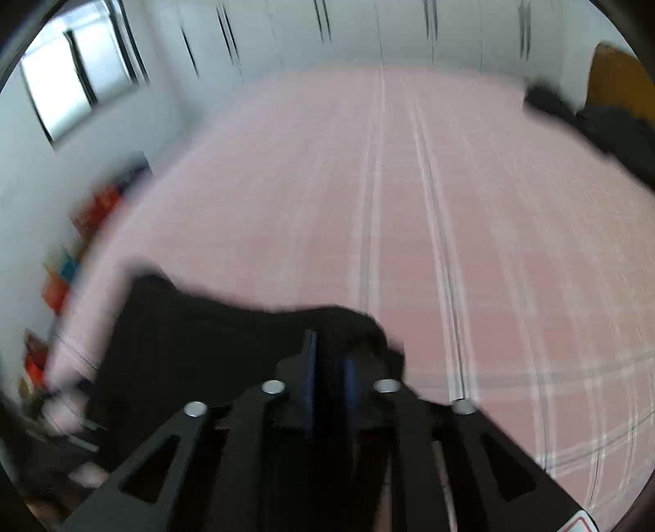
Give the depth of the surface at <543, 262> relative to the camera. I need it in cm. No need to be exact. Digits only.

18

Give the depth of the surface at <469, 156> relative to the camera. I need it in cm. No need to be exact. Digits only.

28

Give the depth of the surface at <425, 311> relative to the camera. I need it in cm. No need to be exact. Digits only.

17

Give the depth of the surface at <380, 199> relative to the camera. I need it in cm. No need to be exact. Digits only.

25

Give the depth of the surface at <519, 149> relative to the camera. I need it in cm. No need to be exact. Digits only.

30

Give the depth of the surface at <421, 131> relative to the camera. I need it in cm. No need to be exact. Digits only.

34

